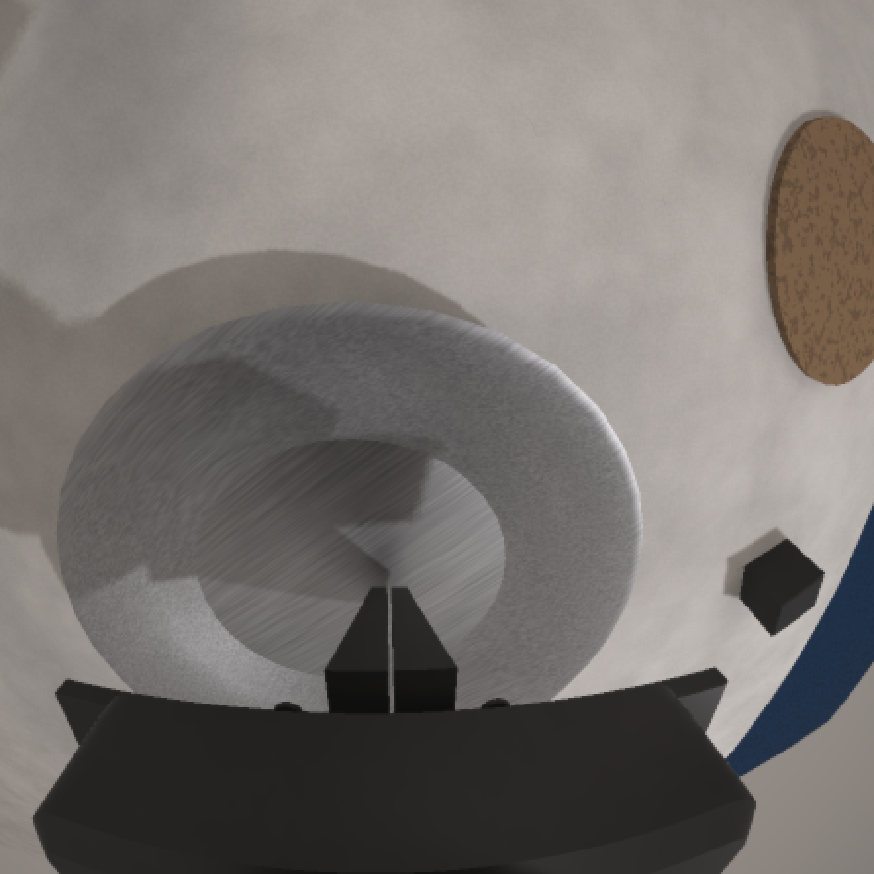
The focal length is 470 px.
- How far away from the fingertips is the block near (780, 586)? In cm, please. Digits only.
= 16.3
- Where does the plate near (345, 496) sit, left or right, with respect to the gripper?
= left
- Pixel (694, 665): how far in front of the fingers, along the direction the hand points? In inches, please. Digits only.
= 1.6
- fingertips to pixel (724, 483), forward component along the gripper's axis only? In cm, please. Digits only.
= 1.2
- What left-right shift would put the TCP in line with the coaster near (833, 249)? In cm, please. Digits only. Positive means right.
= 15.3
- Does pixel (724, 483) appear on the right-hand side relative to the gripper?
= yes
